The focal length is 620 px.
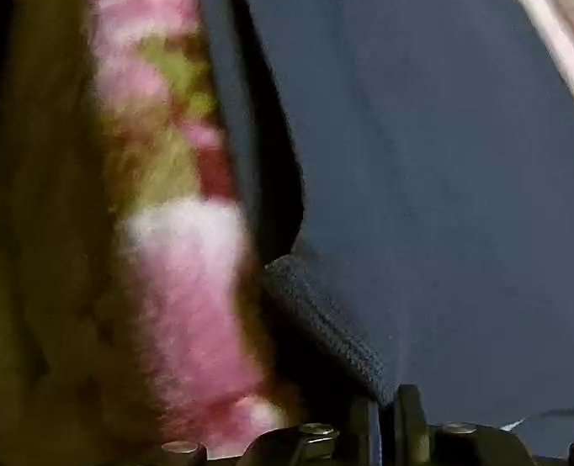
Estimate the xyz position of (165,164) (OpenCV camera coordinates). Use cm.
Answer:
(-3.3, -1.9, 16.7)

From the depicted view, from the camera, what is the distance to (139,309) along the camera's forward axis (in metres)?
0.154

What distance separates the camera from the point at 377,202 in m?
0.189

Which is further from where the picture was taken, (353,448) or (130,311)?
(130,311)

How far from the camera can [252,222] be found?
177 mm

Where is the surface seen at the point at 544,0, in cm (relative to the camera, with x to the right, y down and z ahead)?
(35.0, -33.1, 77.5)

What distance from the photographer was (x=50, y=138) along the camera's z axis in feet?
0.643

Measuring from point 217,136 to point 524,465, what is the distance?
0.441ft

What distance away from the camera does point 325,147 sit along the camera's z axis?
19.2 cm

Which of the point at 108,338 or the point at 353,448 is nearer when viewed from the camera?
the point at 353,448

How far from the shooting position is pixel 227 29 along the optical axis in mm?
206

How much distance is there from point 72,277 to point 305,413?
0.083 m

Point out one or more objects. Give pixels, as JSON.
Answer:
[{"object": "ribbed band", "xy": [324, 325]}]

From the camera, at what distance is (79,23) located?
0.610ft

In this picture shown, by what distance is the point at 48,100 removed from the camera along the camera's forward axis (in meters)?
0.198

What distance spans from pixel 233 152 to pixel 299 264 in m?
0.043

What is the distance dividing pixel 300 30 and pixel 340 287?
0.110 meters
